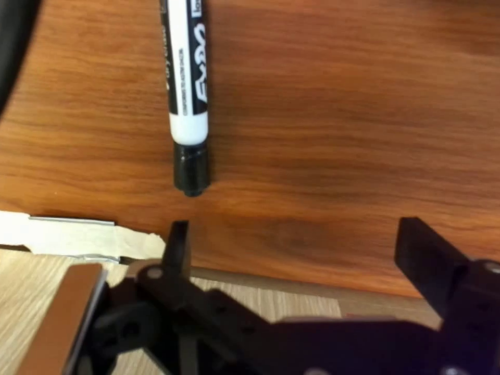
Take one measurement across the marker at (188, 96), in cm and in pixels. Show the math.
Physical size ≈ 1.7 cm
Edge pixels: (168, 99), (207, 95)
Apparent size = √((207 - 168)² + (99 - 95)²) = 39 px
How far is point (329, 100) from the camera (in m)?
0.169
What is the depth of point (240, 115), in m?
0.176
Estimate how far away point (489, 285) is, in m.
0.102
